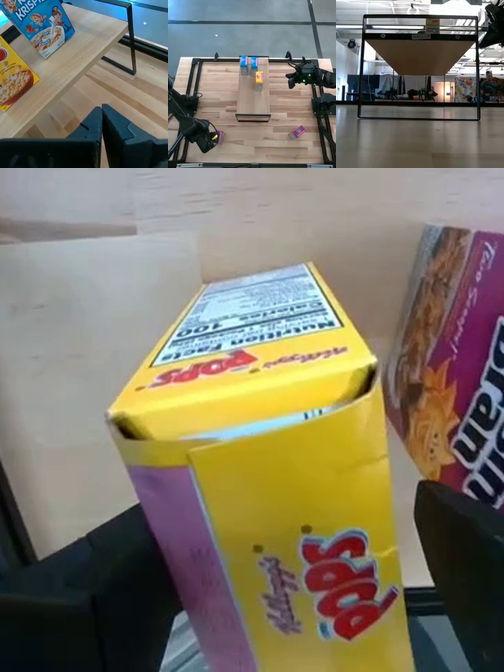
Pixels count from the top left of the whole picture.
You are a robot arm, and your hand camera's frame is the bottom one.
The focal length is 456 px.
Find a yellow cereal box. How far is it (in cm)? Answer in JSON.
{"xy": [267, 461], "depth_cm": 6.7}
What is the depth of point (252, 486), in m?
0.069
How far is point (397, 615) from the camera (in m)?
0.083
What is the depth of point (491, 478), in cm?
10.8
